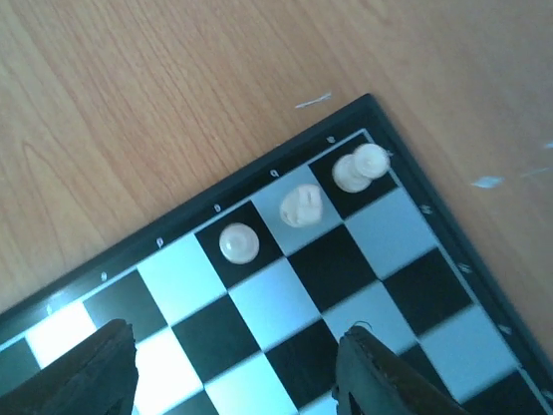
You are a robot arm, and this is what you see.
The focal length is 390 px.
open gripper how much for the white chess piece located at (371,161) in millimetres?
14 mm
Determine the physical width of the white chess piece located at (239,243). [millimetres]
18 mm
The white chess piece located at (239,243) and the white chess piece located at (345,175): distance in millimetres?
57 mm
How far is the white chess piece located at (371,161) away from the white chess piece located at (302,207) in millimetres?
34 mm
